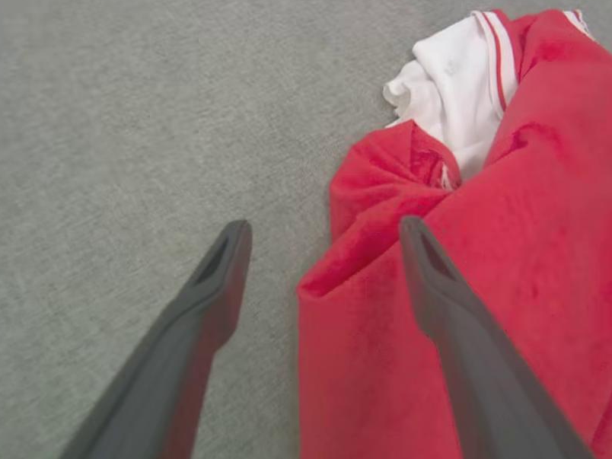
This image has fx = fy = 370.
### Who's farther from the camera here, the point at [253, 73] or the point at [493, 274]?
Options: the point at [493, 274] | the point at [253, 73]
the point at [253, 73]

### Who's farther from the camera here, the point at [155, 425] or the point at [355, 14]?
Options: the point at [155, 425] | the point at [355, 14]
the point at [355, 14]

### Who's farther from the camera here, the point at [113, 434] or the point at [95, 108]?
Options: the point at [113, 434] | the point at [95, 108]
the point at [95, 108]

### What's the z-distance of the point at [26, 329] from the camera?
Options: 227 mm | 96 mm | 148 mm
148 mm

